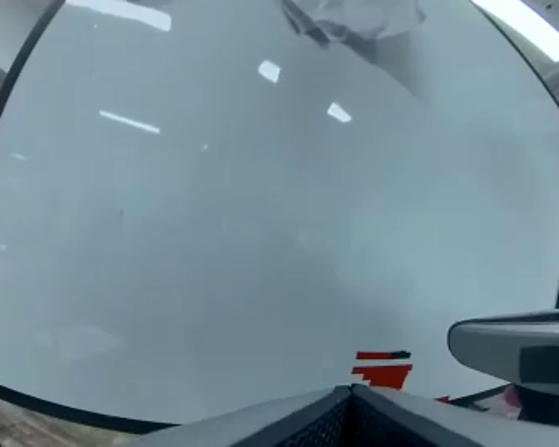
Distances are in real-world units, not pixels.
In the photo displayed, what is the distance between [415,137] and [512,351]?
1.029 feet

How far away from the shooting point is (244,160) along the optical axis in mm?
260

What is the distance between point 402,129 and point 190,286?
32.4 centimetres

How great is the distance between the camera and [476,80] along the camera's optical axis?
351mm

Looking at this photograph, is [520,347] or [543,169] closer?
[520,347]

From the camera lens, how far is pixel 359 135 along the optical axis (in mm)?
289

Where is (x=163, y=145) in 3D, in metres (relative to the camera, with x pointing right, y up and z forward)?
(-0.116, 0.078, 0.245)

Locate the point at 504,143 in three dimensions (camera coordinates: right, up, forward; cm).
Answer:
(43.5, 18.4, 36.1)

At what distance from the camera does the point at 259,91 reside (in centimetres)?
26.6

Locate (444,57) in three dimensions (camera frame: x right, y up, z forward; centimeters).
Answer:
(26.3, 30.5, 33.3)

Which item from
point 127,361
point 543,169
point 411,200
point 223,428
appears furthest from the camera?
point 543,169

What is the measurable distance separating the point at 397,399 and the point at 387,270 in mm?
235

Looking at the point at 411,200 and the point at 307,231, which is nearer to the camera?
the point at 307,231

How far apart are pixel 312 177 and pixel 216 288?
156 mm

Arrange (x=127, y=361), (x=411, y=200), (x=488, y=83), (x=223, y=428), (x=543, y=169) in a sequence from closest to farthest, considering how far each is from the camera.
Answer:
(x=223, y=428) → (x=127, y=361) → (x=411, y=200) → (x=488, y=83) → (x=543, y=169)

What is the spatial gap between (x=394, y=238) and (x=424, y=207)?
0.07 metres

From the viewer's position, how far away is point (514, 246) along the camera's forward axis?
359 mm

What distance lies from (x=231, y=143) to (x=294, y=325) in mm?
207

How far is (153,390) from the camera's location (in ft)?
0.75

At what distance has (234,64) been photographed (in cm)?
26.2

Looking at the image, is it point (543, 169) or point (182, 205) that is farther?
point (543, 169)

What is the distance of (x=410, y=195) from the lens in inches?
11.89

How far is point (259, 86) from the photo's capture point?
26.6 centimetres
